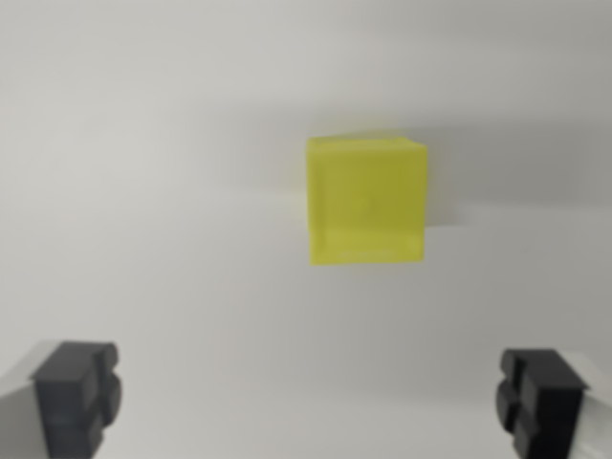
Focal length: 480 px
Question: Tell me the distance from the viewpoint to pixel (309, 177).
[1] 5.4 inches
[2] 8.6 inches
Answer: 2

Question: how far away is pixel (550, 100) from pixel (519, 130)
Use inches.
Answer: 0.8 inches

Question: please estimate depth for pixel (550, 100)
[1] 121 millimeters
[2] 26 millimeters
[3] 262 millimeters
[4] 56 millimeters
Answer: 3

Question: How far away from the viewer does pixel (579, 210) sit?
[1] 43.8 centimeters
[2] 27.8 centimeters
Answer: 2

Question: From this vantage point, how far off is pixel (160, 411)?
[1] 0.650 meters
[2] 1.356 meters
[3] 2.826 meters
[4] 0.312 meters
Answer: 4

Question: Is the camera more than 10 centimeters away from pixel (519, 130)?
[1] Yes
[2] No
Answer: 1

